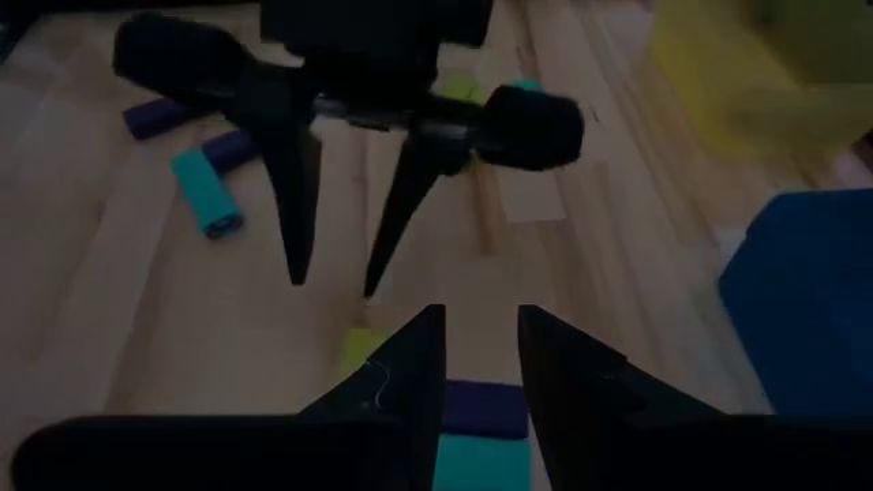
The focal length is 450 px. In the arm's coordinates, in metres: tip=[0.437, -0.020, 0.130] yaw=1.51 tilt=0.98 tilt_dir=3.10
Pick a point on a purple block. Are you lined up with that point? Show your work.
Purple block: at (486, 407)
Going straight down, the gripper lands at: (469, 439)
Offset right in the picture: about 0.009 m
Offset up in the picture: about 0.015 m
Picture right, in the arm's axes = (cos(yaw), sin(yaw)) = (cos(1.51), sin(1.51)) = (0.061, 0.998)
Picture up, in the arm's axes = (-sin(yaw), cos(yaw)) = (-0.998, 0.061)
Move = offset right * picture right + offset up * picture up = 0.009 * (0.061, 0.998) + 0.015 * (-0.998, 0.061) = (-0.014, 0.010) m
New position = tip + move = (0.437, -0.020) + (-0.014, 0.010) = (0.423, -0.010) m
Distance to move = sqrt((-0.014)^2 + 0.010^2) = 0.017 m
Lined up (within 0.02 m)? 0.017 < 0.02, so yes
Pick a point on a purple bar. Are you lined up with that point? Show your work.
Purple bar: at (156, 116)
Going straight down, the gripper lands at: (469, 439)
Offset right in the picture: about -0.236 m
Offset up in the picture: about 0.233 m
Picture right, in the arm's axes = (cos(yaw), sin(yaw)) = (cos(1.51), sin(1.51)) = (0.061, 0.998)
Picture up, in the arm's axes = (-sin(yaw), cos(yaw)) = (-0.998, 0.061)
Move = offset right * picture right + offset up * picture up = -0.236 * (0.061, 0.998) + 0.233 * (-0.998, 0.061) = (-0.247, -0.221) m
New position = tip + move = (0.437, -0.020) + (-0.247, -0.221) = (0.190, -0.241) m
Distance to move = sqrt((-0.247)^2 + (-0.221)^2) = 0.331 m
Lined up (within 0.02 m)? 0.331 >= 0.02, so no
